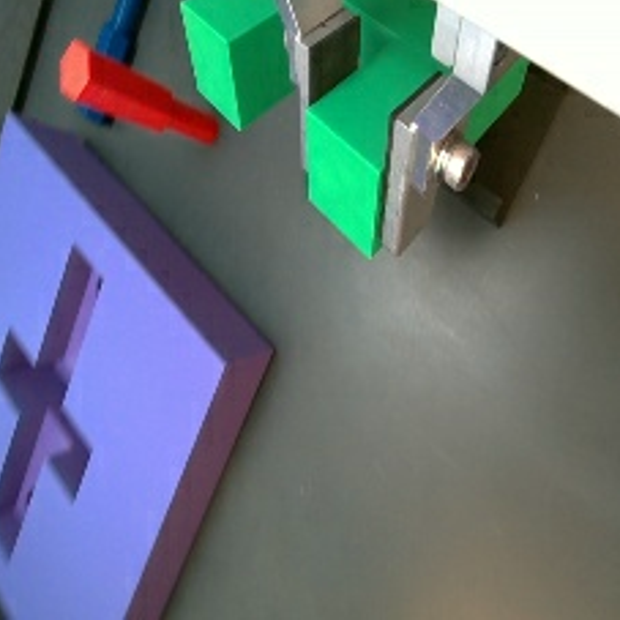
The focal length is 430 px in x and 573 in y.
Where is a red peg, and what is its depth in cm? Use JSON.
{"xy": [88, 77], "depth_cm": 20.5}
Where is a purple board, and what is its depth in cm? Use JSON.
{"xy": [127, 383], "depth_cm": 25.9}
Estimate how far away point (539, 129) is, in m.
0.21
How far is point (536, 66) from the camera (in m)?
0.21
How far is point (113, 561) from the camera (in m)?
0.26
